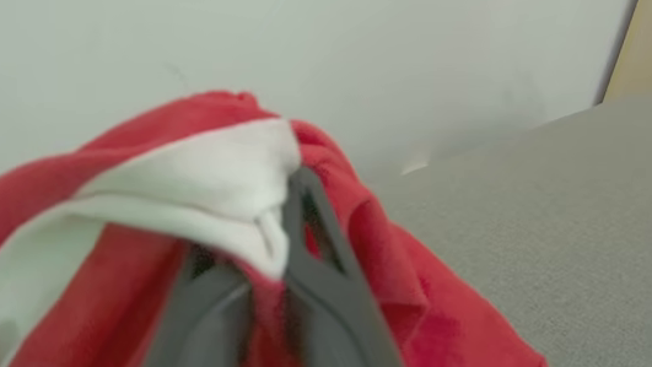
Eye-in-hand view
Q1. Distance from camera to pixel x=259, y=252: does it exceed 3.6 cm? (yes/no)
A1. Yes.

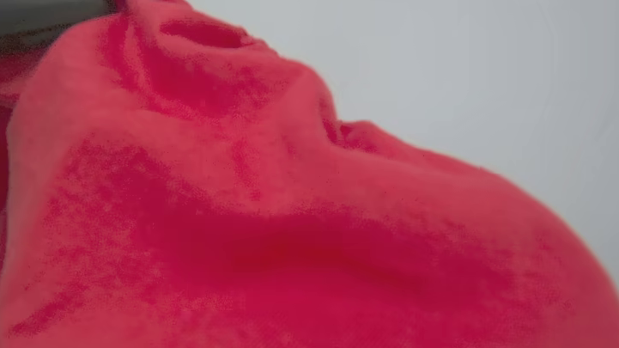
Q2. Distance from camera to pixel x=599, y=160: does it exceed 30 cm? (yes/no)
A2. Yes.

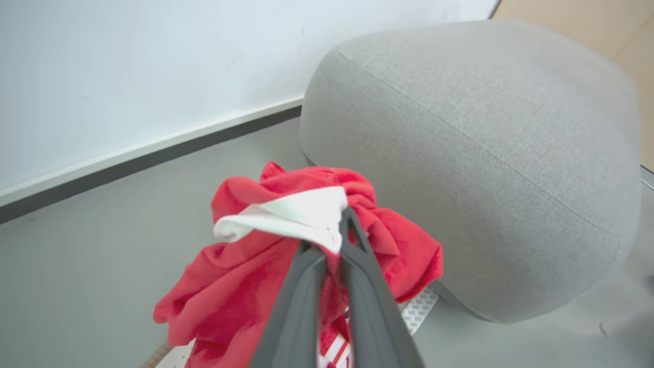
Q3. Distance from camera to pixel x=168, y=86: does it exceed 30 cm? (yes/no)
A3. Yes.

